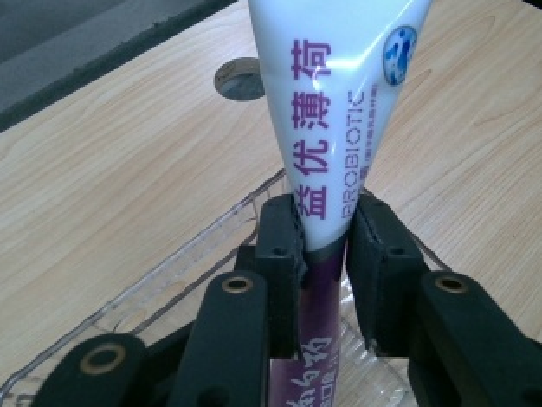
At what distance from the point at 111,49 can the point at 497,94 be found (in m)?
1.24

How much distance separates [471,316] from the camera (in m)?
0.06

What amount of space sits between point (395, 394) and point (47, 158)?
26.8 centimetres

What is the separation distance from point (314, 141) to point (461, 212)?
7.50 inches

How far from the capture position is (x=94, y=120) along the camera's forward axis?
28.4 cm

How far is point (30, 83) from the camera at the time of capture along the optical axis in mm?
1160

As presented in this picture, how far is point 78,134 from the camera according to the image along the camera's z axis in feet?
0.91

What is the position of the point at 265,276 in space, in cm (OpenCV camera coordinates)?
(-0.1, 1.5, 7.6)

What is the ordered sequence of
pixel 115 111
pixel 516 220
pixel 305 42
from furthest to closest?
pixel 115 111
pixel 516 220
pixel 305 42

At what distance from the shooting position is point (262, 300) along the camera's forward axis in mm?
67

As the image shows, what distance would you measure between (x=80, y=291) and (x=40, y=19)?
4.788 ft

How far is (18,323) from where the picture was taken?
0.695ft

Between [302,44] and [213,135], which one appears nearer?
[302,44]

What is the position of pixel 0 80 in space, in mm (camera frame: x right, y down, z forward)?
(-829, -378, 1169)

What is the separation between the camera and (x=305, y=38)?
2.72 inches

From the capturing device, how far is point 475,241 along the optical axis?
0.728 ft

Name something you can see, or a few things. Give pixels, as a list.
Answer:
- clear plastic box (167, 283)

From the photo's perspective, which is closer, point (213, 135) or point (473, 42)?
point (213, 135)
